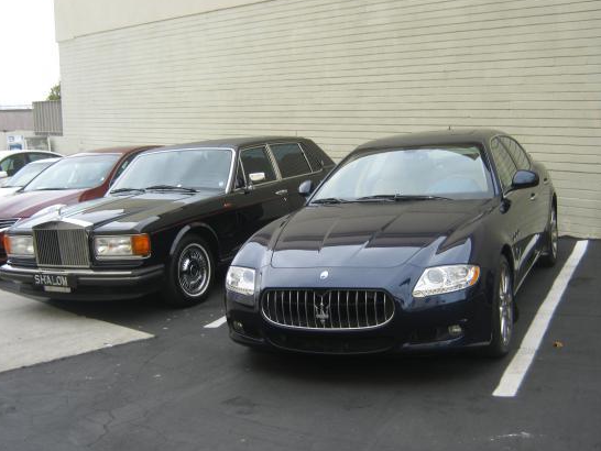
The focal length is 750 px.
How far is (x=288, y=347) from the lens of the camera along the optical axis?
16.7ft

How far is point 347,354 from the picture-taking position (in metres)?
4.90

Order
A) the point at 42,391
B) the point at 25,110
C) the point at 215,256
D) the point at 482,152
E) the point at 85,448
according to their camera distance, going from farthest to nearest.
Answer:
the point at 25,110 → the point at 215,256 → the point at 482,152 → the point at 42,391 → the point at 85,448

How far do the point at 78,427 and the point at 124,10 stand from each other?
14.5 m

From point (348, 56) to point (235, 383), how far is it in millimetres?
8235

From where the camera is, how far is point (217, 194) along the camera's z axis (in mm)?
8029

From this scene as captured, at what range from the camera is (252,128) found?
46.9ft

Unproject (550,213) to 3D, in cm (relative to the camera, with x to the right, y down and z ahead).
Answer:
(269, -12, 815)

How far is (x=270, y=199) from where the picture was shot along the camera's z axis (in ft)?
28.3

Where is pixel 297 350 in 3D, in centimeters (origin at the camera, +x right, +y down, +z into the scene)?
(-2, 84, 505)

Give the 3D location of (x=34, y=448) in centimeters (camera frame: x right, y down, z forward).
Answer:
(-156, 131, 438)

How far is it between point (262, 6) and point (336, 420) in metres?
10.8

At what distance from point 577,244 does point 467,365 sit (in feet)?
16.7

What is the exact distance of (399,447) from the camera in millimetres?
4073

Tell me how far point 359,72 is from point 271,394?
822 cm

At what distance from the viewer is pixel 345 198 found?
645cm

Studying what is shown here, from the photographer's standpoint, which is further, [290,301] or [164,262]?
[164,262]

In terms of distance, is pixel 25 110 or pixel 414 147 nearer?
pixel 414 147

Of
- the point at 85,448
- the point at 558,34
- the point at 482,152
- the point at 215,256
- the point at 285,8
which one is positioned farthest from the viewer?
the point at 285,8

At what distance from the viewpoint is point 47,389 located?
5426mm

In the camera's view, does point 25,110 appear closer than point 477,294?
No

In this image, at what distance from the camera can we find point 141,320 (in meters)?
7.25

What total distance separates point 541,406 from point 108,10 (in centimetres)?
1604
